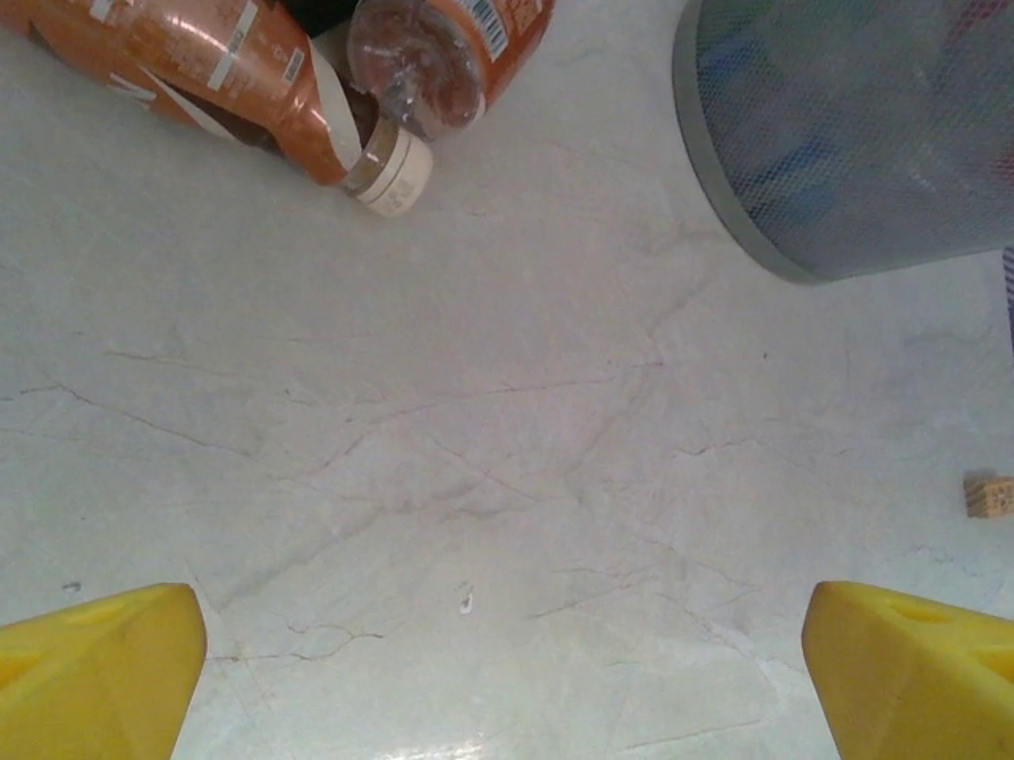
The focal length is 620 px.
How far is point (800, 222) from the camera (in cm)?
34.6
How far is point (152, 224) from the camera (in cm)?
20.8
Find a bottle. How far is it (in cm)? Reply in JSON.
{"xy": [438, 59], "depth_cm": 21.6}
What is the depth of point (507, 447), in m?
0.272
